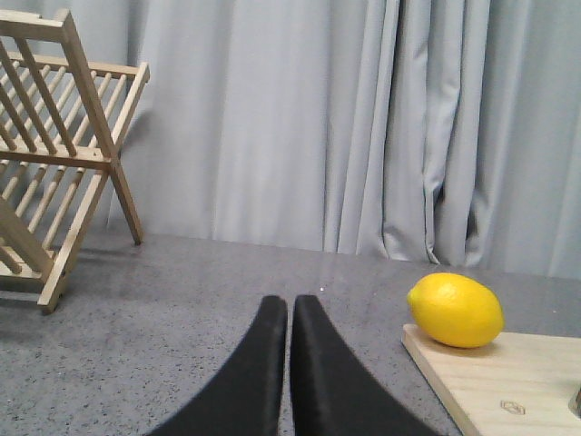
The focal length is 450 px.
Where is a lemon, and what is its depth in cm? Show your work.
Pixel: (458, 312)
Edges: (437, 340), (474, 280)
Apparent size = √((474 − 437)² + (340 − 280)²) = 70 px
True size ≈ 6.5 cm
Distance from the camera = focal length × true size ÷ apparent size = 450 × 6.5 ÷ 70 = 41.8 cm
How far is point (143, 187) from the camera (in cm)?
77.1
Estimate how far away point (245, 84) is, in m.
0.781
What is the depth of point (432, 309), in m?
0.398
